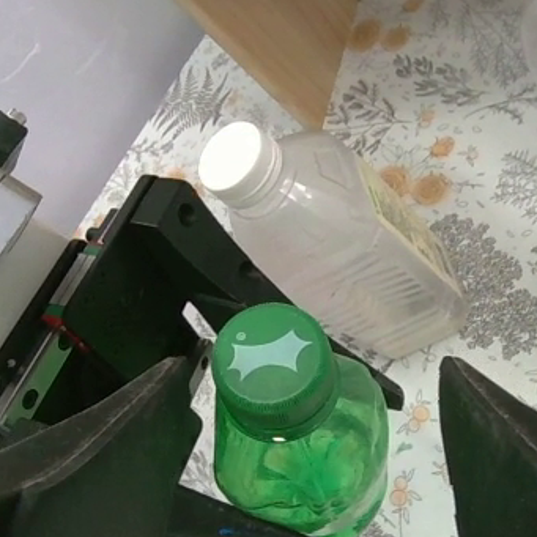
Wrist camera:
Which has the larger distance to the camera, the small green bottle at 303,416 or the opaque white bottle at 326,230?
The opaque white bottle

